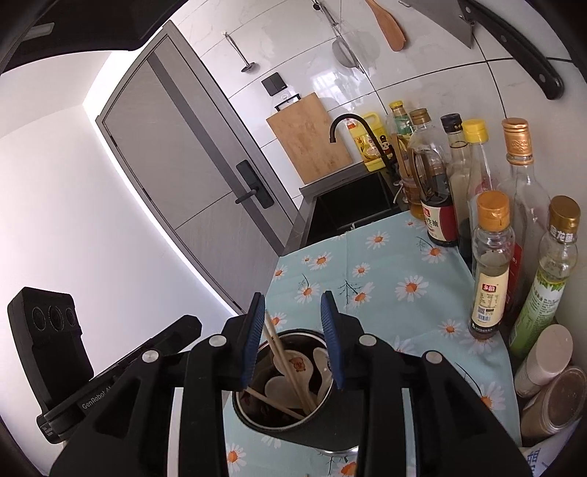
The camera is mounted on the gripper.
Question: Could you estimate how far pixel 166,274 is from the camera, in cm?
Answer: 140.3 cm

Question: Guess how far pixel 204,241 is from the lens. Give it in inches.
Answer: 56.5 in

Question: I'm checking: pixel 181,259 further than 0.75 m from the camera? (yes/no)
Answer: yes

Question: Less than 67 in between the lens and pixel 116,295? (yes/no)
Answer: yes

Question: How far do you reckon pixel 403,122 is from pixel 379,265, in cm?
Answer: 31.1 cm

